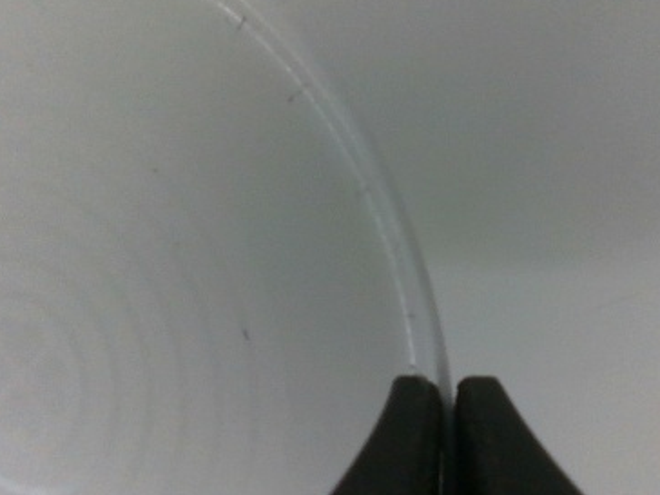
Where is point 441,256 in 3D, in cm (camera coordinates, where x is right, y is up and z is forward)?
(3.7, -0.3, 27.0)

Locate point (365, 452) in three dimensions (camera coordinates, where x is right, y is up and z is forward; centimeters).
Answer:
(0.4, -2.3, 9.4)

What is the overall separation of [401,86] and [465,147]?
32 mm

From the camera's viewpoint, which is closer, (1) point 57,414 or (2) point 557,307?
(1) point 57,414

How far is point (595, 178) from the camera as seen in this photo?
250 mm

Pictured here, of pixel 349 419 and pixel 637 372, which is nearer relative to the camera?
pixel 349 419

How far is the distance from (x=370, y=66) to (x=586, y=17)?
7.5cm

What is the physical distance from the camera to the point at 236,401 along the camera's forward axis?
13.8cm

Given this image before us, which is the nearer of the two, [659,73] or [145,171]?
[145,171]

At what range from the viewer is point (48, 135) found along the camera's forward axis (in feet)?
0.46

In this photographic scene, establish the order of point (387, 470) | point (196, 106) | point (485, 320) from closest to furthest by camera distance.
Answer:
point (387, 470) < point (196, 106) < point (485, 320)

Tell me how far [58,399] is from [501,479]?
0.292 feet

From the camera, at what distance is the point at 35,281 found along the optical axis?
0.14m

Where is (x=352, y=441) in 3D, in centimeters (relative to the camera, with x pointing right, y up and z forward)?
(0.4, -3.1, 13.4)

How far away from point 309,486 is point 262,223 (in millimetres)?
44

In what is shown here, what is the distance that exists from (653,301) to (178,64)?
168 millimetres

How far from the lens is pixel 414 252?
27.5 cm

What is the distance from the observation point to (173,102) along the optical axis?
0.13 meters

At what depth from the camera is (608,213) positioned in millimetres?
248

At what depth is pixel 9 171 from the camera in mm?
143

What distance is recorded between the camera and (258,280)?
0.14 metres

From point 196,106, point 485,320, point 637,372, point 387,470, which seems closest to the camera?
point 387,470

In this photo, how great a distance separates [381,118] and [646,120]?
0.290 feet
